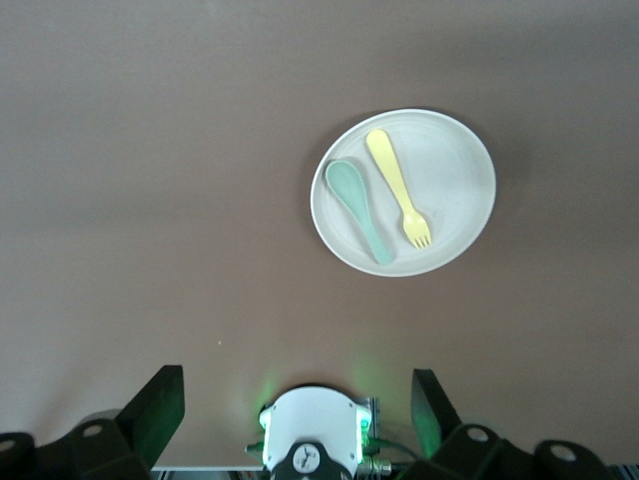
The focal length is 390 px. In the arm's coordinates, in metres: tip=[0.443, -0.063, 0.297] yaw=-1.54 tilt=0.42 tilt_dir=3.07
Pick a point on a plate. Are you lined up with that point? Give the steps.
Plate: at (446, 167)
Where the gripper would land: (323, 169)
Offset right in the image ≈ 0.135 m
Offset up in the image ≈ 0.000 m
Image right, in the arm's axes = (cos(yaw), sin(yaw)) = (cos(-1.54), sin(-1.54)) = (0.031, -1.000)
Image up, in the arm's axes = (-sin(yaw), cos(yaw)) = (1.000, 0.031)
Move = offset right × image right + offset up × image up = 0.135 × (0.031, -1.000) + 0.000 × (1.000, 0.031) = (0.004, -0.135) m
Target = tip + move = (0.443, -0.063) + (0.004, -0.135) = (0.447, -0.198) m
Length of the move = √(0.004² + (-0.135)²) = 0.135 m
Lined up (within 0.02 m)? 0.135 ≥ 0.02, so no
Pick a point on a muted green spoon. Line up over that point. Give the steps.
Muted green spoon: at (344, 180)
Where the gripper would land: (323, 169)
Offset right in the image ≈ 0.024 m
Offset up in the image ≈ -0.012 m
Image right, in the arm's axes = (cos(yaw), sin(yaw)) = (cos(-1.54), sin(-1.54)) = (0.031, -1.000)
Image up, in the arm's axes = (-sin(yaw), cos(yaw)) = (1.000, 0.031)
Move = offset right × image right + offset up × image up = 0.024 × (0.031, -1.000) + (-0.012) × (1.000, 0.031) = (-0.011, -0.024) m
Target = tip + move = (0.443, -0.063) + (-0.011, -0.024) = (0.432, -0.087) m
Length of the move = √((-0.011)² + (-0.024)²) = 0.026 m
Lined up before moving (within 0.02 m)? 0.026 ≥ 0.02, so no
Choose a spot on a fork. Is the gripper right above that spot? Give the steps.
Fork: at (415, 227)
Where the gripper would land: (323, 169)
Offset right in the image ≈ 0.108 m
Offset up in the image ≈ -0.071 m
Image right, in the arm's axes = (cos(yaw), sin(yaw)) = (cos(-1.54), sin(-1.54)) = (0.031, -1.000)
Image up, in the arm's axes = (-sin(yaw), cos(yaw)) = (1.000, 0.031)
Move = offset right × image right + offset up × image up = 0.108 × (0.031, -1.000) + (-0.071) × (1.000, 0.031) = (-0.068, -0.110) m
Target = tip + move = (0.443, -0.063) + (-0.068, -0.110) = (0.375, -0.173) m
Length of the move = √((-0.068)² + (-0.110)²) = 0.129 m
Lined up (within 0.02 m)? 0.129 ≥ 0.02, so no
